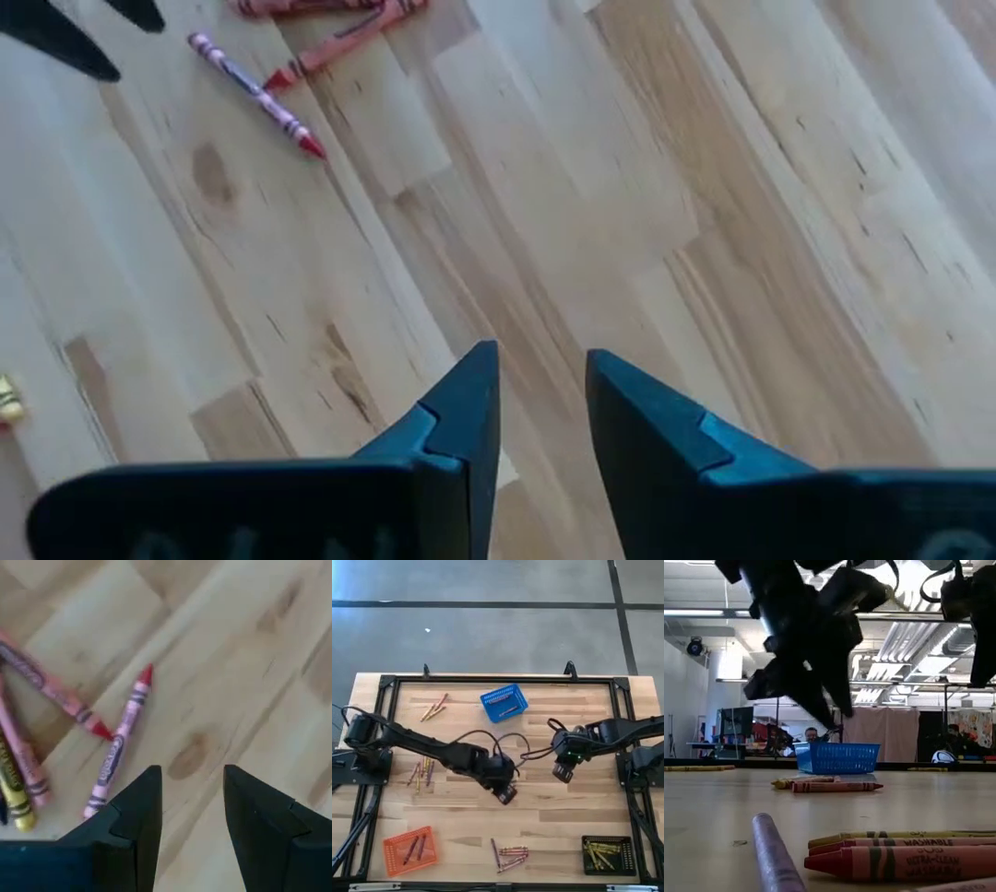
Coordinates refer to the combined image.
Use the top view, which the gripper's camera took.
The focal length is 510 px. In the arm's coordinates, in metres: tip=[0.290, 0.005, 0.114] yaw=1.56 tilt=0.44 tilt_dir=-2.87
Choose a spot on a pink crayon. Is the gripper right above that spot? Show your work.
Pink crayon: at (252, 88)
Where the gripper would land: (566, 338)
Gap right in the picture ≈ -0.150 m
Gap up in the picture ≈ 0.119 m
Picture right, in the arm's axes = (cos(yaw), sin(yaw)) = (cos(1.56), sin(1.56)) = (0.011, 1.000)
Picture up, in the arm's axes = (-sin(yaw), cos(yaw)) = (-1.000, 0.011)
Move = gap right × picture right + gap up × picture up = -0.150 × (0.011, 1.000) + 0.119 × (-1.000, 0.011) = (-0.121, -0.149) m
New position = tip + move = (0.290, 0.005) + (-0.121, -0.149) = (0.169, -0.144) m
Length of the move = √((-0.121)² + (-0.149)²) = 0.192 m
Lined up (within 0.02 m)? 0.192 ≥ 0.02, so no
